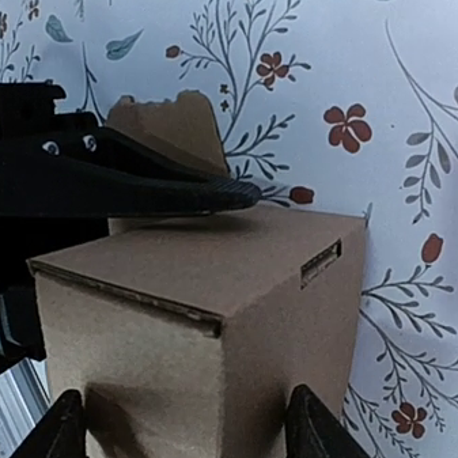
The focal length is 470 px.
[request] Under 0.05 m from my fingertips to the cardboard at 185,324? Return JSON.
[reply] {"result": true}
